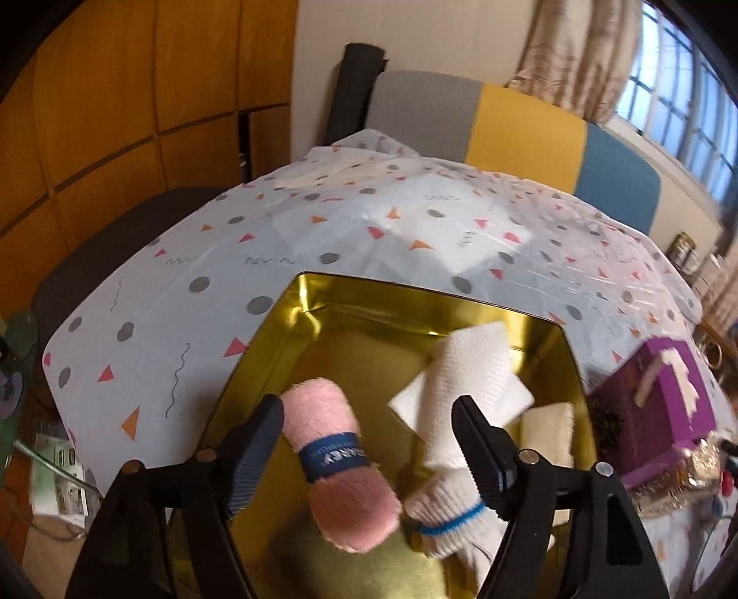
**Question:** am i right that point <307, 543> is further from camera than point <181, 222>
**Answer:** No

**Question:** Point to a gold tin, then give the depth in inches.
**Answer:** <322, 318>, 11.7 inches

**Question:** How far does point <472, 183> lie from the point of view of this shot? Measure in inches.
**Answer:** 26.2 inches

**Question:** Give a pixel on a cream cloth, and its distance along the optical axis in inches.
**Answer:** <549, 429>, 7.2 inches

